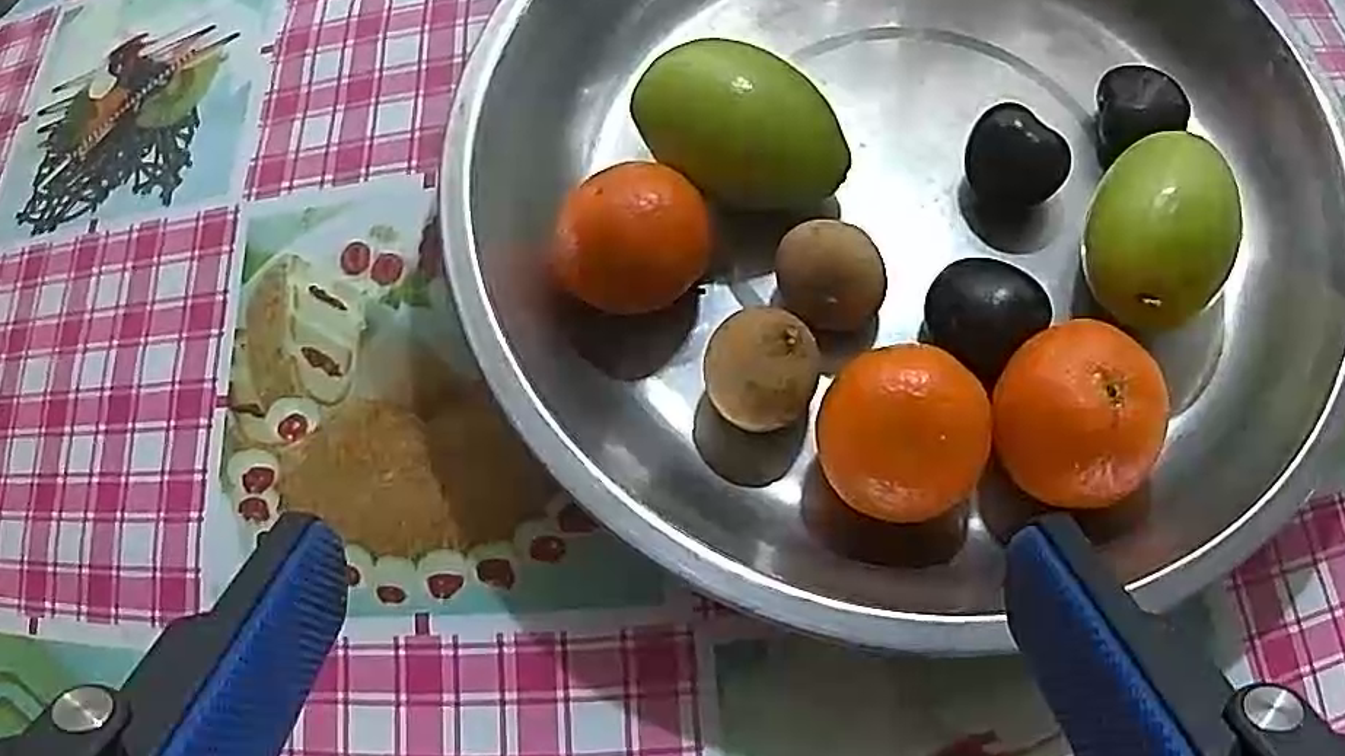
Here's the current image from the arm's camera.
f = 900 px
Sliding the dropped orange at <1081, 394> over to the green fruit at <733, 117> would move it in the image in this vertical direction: up.
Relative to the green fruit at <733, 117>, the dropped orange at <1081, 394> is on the right in the image.
